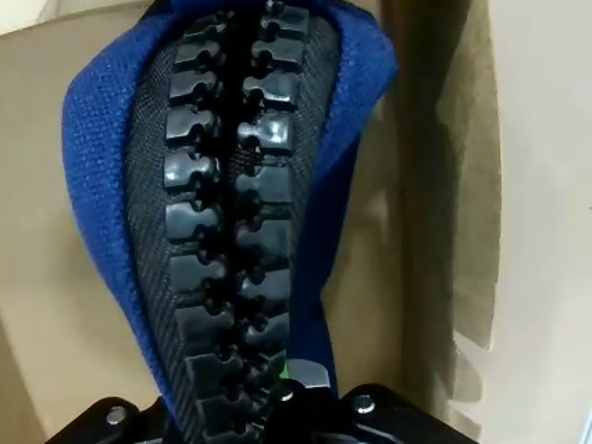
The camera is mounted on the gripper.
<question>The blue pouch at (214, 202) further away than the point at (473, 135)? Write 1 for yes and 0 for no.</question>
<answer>0</answer>
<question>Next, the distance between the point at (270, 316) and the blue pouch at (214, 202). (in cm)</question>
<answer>Approx. 1.9 cm</answer>
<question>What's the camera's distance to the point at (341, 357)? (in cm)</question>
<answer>Approx. 22.0 cm</answer>
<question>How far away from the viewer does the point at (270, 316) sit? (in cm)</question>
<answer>Approx. 7.6 cm</answer>
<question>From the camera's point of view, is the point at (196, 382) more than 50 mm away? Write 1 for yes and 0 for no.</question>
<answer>1</answer>
